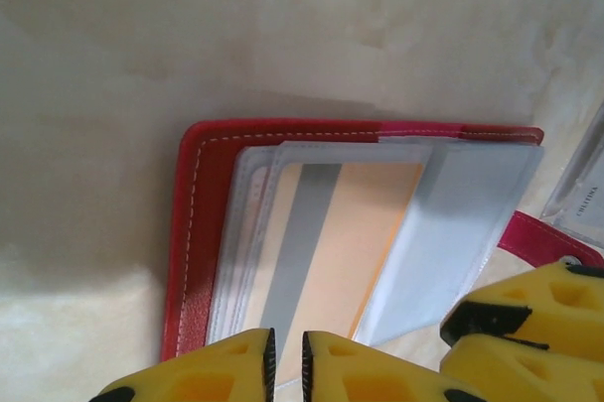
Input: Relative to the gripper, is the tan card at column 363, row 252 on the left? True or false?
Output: false
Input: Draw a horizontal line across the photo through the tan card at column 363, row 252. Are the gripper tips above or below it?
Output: below
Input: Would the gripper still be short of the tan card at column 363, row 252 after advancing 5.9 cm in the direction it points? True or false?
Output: false
